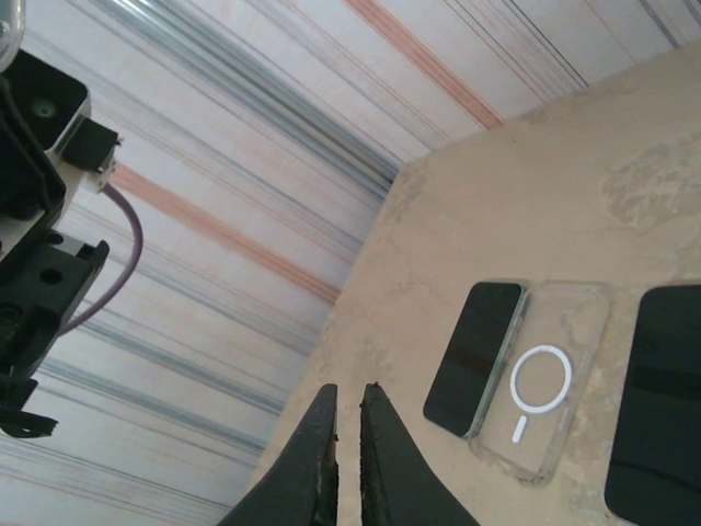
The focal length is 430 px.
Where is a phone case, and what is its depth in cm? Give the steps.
Location: (519, 432)
Endpoints: (505, 470), (572, 282)
Apparent size = sqrt((572 - 505)^2 + (470 - 282)^2) = 200 px
True size ≈ 15.9 cm
Depth = focal length * true size / apparent size = 430 * 15.9 / 200 = 34.2 cm
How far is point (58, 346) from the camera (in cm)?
63.6
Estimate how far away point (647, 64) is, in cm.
41.3
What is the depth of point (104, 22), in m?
0.671
